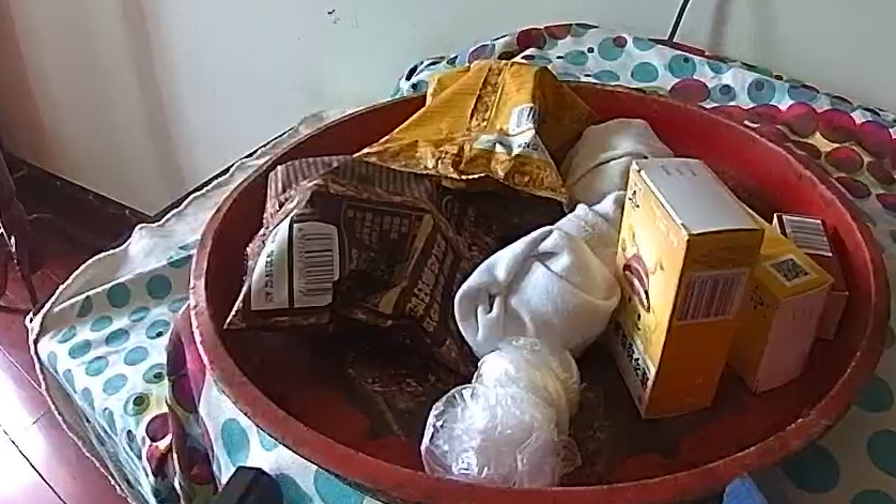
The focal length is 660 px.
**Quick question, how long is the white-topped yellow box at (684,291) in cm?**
around 9.9 centimetres

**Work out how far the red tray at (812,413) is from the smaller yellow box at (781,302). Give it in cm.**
around 4.7 centimetres

